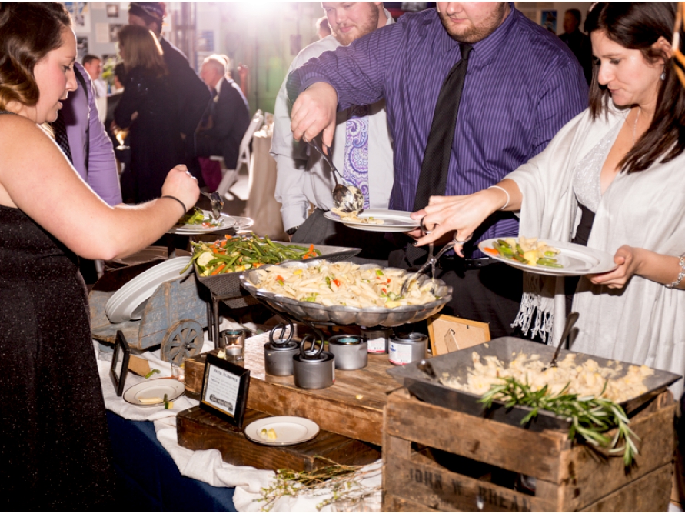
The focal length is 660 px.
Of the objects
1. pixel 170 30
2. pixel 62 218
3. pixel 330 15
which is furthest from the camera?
pixel 170 30

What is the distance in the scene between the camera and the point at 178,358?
7.23 ft

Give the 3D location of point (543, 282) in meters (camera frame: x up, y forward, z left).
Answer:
(-0.08, 2.02, -0.61)

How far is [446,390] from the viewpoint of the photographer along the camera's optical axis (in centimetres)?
118

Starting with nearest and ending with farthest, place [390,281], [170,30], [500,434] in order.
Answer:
[500,434], [390,281], [170,30]

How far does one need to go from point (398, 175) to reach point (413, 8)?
6.77ft

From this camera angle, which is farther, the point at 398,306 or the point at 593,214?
the point at 593,214

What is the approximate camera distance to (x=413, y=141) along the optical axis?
2333 mm

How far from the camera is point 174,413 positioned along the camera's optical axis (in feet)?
6.17

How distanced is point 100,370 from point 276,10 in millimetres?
6734

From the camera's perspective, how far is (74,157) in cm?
266

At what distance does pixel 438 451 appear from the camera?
1.44 meters

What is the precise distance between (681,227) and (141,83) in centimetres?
379

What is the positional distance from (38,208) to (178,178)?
1.43 ft

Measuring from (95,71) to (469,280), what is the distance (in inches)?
238

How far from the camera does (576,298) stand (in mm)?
1942

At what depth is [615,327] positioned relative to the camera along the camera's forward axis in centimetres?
187

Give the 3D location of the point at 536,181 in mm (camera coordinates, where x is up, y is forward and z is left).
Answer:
(218, 1927, -564)

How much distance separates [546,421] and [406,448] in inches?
11.0

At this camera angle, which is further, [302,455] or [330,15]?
[330,15]

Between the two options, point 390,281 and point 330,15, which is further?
point 330,15

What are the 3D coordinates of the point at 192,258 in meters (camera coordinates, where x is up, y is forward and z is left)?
(-0.01, 2.24, 0.51)

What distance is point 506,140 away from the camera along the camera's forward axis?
7.06 feet
